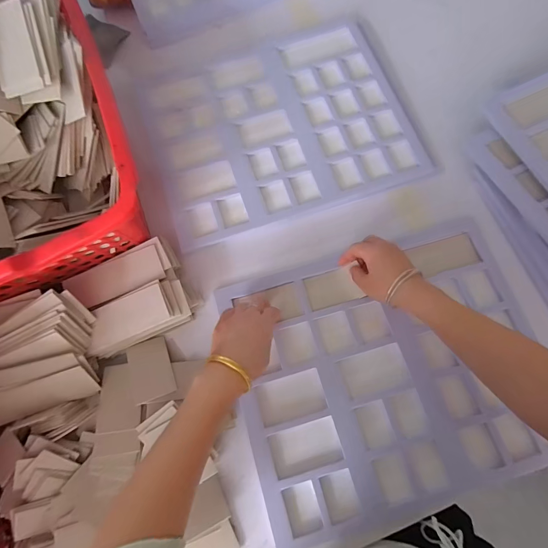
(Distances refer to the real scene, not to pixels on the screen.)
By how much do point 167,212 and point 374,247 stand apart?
32.8 cm

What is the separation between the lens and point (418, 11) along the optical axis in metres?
0.660

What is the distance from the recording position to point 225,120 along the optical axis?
60.1 centimetres

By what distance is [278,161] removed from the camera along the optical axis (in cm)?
57.7

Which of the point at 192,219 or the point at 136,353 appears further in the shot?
the point at 192,219

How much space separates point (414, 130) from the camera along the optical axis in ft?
1.912

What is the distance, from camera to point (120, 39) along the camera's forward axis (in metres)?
0.673

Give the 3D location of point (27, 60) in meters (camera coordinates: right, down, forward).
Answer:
(-0.301, -0.261, 0.421)

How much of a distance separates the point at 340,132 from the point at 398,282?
0.302 metres

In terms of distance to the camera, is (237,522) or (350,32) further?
(350,32)

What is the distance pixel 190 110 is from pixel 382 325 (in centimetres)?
49.5

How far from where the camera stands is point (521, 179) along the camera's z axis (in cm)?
51.5

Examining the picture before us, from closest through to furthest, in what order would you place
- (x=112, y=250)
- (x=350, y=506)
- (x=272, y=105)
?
(x=350, y=506), (x=112, y=250), (x=272, y=105)

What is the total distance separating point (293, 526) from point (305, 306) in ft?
0.920

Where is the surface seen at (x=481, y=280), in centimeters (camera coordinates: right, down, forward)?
(31.5, 0.9, 52.4)

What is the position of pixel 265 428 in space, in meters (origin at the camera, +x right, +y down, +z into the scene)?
(-0.011, 0.209, 0.465)

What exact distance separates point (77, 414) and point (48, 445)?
4.2cm

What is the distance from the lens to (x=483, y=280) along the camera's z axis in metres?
0.523

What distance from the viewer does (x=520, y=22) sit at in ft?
2.054

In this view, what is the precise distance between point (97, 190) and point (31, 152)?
9.8 cm

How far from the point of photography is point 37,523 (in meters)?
0.400

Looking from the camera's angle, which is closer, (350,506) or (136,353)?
(350,506)

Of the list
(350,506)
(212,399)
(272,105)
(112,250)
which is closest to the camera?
(212,399)
